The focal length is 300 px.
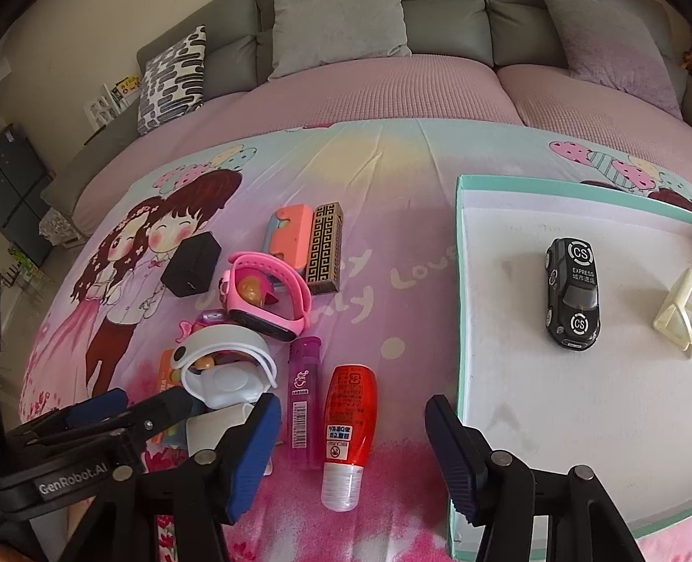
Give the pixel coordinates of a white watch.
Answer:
(227, 366)

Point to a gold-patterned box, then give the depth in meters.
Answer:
[325,247], 0.215 meters

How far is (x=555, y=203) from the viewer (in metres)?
0.186

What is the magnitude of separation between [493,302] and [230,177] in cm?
33.1

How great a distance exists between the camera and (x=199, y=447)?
0.132 m

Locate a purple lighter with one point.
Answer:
(304, 400)

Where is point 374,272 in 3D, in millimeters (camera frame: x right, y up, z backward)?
(20, 6, -206)

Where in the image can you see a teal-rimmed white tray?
(459, 293)

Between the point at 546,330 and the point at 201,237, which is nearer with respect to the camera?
the point at 546,330

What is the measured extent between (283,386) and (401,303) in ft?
0.295

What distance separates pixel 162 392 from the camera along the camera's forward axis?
12.9cm

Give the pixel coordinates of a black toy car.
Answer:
[572,293]

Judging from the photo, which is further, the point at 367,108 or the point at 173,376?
the point at 367,108

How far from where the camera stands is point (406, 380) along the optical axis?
0.155m

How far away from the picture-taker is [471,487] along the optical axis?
0.198 feet

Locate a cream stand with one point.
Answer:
(682,313)

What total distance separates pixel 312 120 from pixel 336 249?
1.060 feet

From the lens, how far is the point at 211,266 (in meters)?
0.248

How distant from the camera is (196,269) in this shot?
22.9 cm

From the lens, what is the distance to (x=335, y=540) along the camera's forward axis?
0.108 m

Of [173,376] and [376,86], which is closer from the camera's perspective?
[173,376]

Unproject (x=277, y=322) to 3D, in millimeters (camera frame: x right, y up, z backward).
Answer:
(-41, -24, -174)

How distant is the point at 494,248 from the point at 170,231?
340mm
